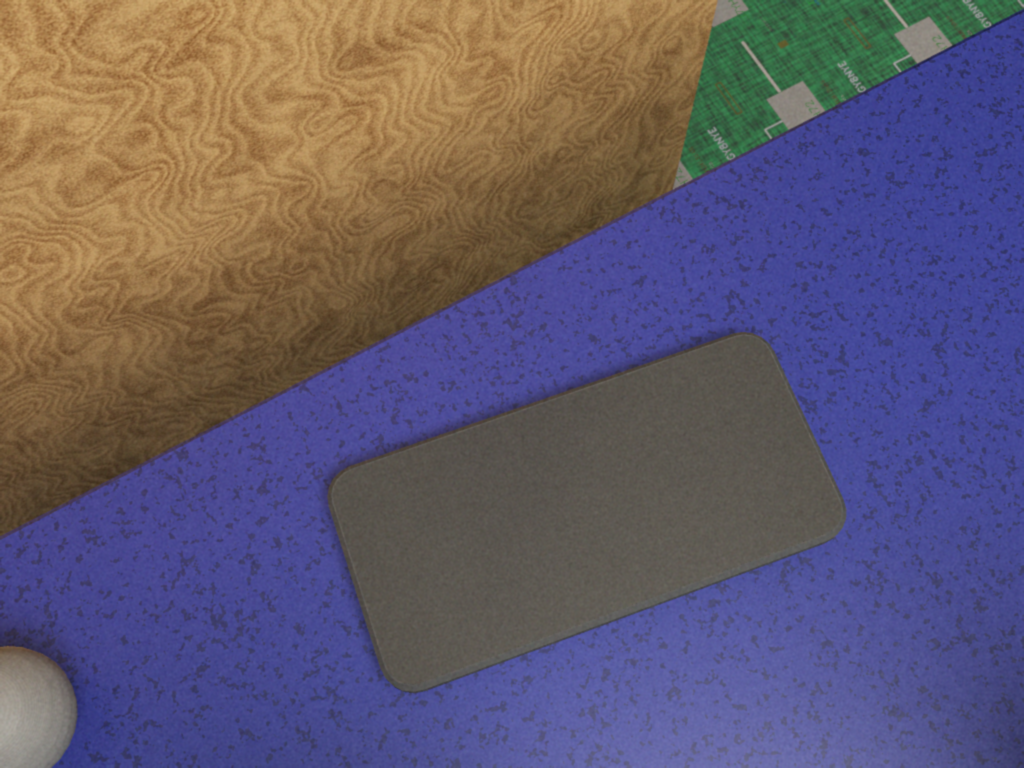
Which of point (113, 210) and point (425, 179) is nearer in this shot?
point (113, 210)

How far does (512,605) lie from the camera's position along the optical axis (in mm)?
371

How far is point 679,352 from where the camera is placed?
40.0 centimetres

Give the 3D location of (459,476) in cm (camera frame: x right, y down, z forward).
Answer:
(-1.7, 2.9, 38.5)

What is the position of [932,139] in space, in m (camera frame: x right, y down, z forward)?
(0.150, -0.087, 0.434)

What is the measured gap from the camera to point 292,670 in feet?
1.225

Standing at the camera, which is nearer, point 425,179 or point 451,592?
point 451,592

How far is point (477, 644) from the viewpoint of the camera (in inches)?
14.47

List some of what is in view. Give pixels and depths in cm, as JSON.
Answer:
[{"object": "phone", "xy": [581, 510], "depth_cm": 38.1}]

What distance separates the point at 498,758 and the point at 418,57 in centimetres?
37.3

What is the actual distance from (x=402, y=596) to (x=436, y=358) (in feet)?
0.268

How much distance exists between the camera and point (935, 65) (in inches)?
17.51

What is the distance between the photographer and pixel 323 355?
2.832 ft

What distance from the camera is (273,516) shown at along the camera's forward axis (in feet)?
1.279

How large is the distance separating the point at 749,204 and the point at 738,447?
0.092m

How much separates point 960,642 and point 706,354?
0.118 metres

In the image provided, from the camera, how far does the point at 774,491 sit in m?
0.383

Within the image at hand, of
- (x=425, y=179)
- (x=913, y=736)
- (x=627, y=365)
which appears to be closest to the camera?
(x=913, y=736)
